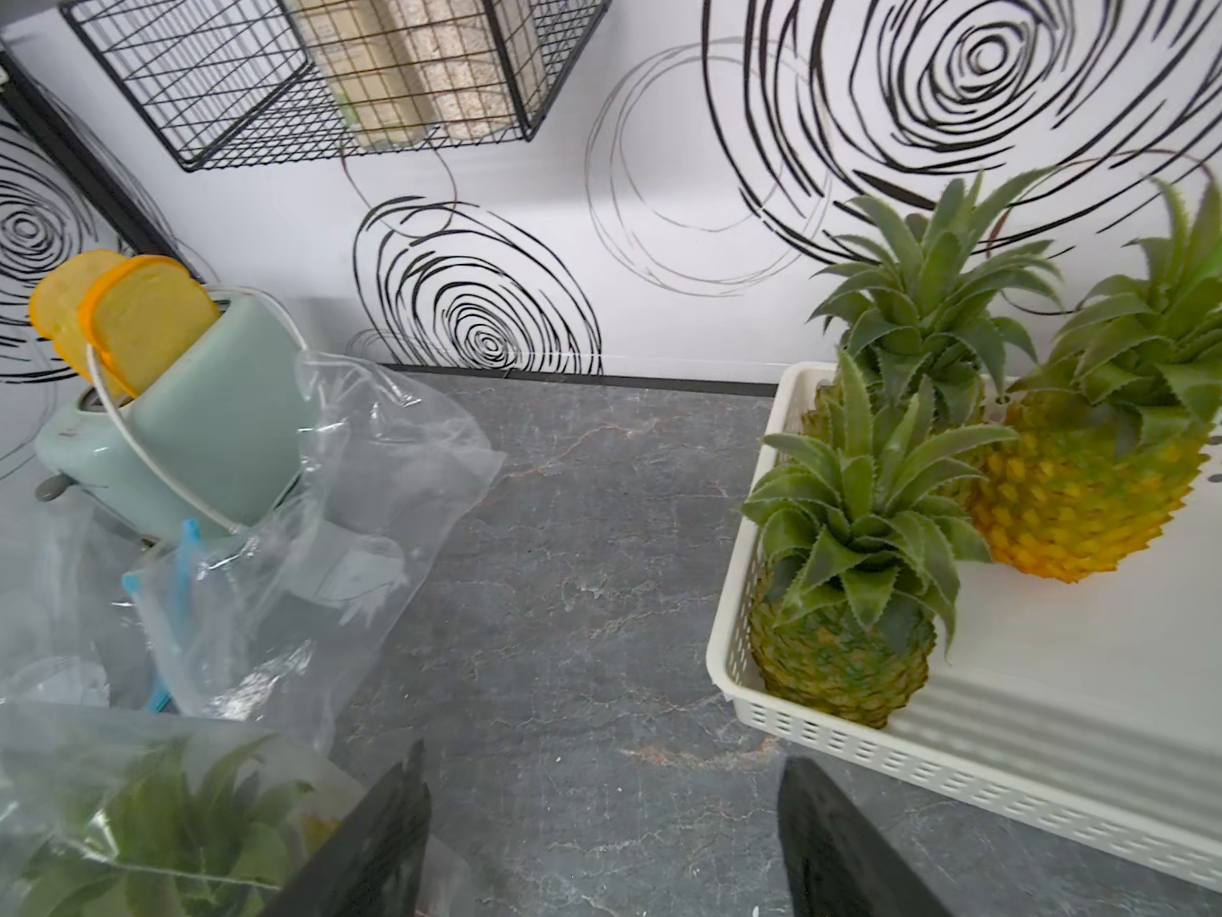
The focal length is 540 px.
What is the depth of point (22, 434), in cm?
61.5
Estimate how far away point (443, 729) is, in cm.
40.2
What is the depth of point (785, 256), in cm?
46.2
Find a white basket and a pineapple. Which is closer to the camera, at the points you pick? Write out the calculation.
White basket: at (1156, 709), depth ~ 30.8 cm
Pineapple: at (867, 538), depth ~ 21.7 cm
Compare the depths: 21.7 < 30.8
Answer: pineapple
